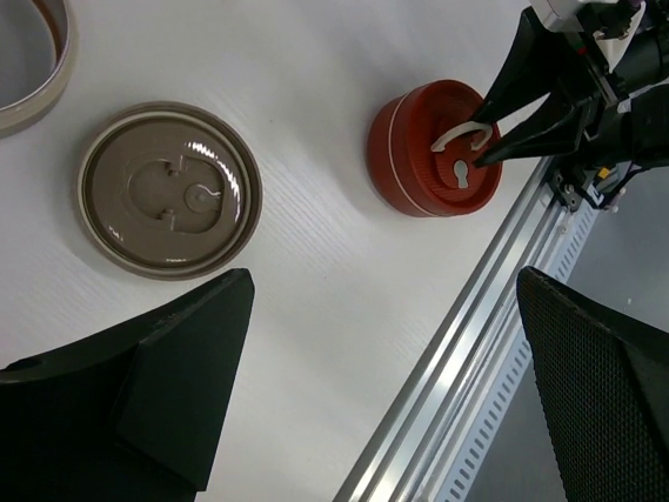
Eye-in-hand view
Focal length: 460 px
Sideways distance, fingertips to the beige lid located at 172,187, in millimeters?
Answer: Looks like 140mm left.
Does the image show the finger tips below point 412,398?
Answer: No.
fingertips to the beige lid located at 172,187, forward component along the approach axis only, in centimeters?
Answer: About 13.2cm.
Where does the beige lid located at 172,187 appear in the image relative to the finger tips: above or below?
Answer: The beige lid located at 172,187 appears above the finger tips in the image.
